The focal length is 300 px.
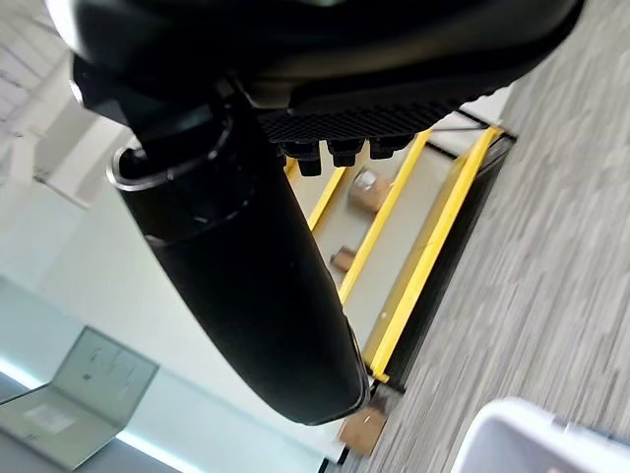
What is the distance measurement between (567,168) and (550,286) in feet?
1.929

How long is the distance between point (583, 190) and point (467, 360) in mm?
831

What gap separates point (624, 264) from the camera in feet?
2.703

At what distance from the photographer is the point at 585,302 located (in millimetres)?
895

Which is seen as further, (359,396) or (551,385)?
(551,385)

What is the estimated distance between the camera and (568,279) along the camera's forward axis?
3.274 feet

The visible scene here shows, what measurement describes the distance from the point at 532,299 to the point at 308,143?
135.8cm

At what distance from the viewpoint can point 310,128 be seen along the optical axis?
6.8 cm

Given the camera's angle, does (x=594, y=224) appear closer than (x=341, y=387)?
No

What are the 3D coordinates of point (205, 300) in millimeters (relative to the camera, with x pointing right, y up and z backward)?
(-23, -11, -62)

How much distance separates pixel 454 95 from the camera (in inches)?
2.19

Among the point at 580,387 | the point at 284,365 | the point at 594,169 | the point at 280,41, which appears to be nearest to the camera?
the point at 280,41

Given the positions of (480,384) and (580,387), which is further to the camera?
(480,384)

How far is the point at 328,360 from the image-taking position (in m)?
0.072

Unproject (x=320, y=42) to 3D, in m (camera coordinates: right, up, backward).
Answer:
(0.001, 0.029, -0.042)

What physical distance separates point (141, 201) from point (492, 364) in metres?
1.427

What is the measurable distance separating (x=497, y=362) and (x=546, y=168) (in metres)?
0.988

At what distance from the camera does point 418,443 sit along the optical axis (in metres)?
1.376

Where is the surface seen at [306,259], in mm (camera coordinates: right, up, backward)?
(-1, -3, -66)

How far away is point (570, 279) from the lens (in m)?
0.989

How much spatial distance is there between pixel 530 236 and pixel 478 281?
0.347m

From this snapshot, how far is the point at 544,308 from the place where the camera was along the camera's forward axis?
3.409 ft

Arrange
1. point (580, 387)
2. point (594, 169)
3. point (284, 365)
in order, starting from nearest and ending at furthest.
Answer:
point (284, 365) < point (580, 387) < point (594, 169)
